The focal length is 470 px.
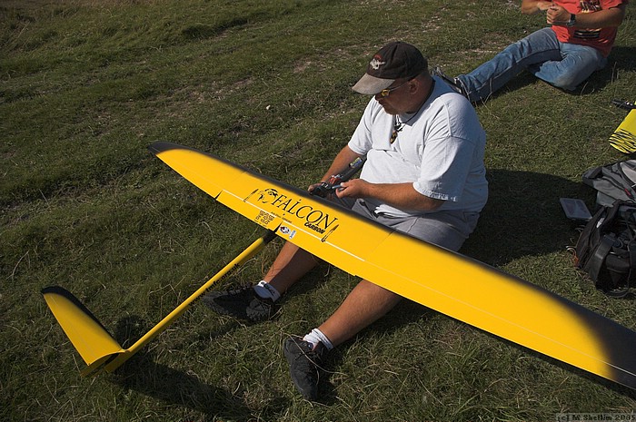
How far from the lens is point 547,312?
8.92 feet

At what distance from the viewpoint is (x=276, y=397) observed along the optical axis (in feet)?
10.2

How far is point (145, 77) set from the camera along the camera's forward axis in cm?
805

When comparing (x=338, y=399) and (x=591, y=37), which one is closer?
(x=338, y=399)

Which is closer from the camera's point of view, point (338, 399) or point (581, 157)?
point (338, 399)

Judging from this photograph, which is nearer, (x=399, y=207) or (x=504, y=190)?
(x=399, y=207)

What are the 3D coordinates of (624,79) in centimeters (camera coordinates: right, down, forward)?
(419, -180, 643)

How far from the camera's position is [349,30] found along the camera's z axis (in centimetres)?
938

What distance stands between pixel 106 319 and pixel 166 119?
379 centimetres

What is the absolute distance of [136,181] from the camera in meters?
5.56

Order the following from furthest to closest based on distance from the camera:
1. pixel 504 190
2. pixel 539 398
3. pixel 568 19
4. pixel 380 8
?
1. pixel 380 8
2. pixel 568 19
3. pixel 504 190
4. pixel 539 398

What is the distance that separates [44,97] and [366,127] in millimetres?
6085

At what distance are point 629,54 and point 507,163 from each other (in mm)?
3694

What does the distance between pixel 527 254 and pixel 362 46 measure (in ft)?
19.2

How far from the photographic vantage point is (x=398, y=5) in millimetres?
10648

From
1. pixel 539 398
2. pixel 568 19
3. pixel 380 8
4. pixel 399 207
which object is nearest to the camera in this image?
pixel 539 398

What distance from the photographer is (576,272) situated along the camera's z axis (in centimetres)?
375

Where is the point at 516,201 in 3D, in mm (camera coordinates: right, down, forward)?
(1953, -98, 4629)

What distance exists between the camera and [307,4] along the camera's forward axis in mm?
11336

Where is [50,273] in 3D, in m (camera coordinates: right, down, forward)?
(-2.41, 0.57, 4.25)

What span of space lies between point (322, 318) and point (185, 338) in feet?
3.42

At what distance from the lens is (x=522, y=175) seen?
16.3 ft

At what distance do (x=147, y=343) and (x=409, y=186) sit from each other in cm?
220
